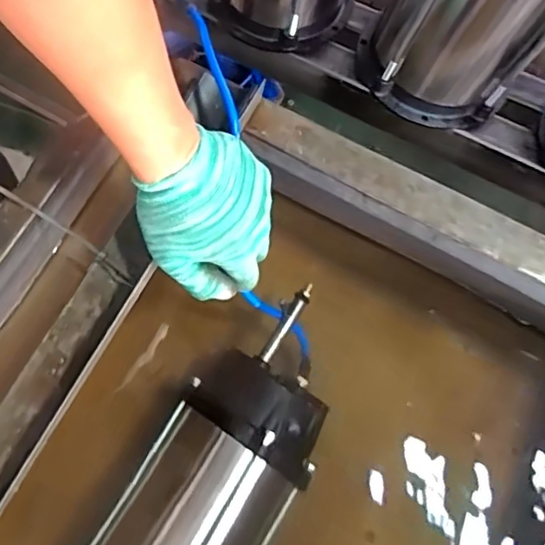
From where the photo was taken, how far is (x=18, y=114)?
50.92 inches

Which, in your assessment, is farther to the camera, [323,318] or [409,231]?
[323,318]

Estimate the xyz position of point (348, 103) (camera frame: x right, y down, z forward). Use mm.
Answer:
(75, -174, 569)

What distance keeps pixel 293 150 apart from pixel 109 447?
1.173ft

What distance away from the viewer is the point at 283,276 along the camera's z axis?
0.66 m

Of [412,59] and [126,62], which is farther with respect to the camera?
[412,59]

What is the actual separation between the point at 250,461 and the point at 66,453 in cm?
20.3

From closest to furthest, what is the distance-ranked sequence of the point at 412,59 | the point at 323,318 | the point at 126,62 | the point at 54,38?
1. the point at 54,38
2. the point at 126,62
3. the point at 412,59
4. the point at 323,318

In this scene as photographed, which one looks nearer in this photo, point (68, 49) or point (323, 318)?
point (68, 49)

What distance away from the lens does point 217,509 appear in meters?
0.53

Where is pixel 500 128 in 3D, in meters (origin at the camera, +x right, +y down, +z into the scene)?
(0.207, -0.138, 0.543)

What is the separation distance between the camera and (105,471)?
1.989 feet

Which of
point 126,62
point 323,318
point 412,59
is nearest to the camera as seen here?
point 126,62

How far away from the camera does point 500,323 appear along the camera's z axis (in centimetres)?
61.9

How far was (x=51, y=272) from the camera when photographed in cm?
58.6

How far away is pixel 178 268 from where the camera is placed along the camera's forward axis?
41.5 centimetres

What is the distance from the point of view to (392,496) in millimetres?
604

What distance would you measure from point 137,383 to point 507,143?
0.43m

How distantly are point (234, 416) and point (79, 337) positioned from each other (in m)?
0.17

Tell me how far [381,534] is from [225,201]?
0.36 m

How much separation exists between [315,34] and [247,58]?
8.3 cm

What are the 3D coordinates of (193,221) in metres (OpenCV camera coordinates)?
(-0.058, -0.038, 0.404)

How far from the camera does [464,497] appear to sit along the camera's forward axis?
1.941 ft
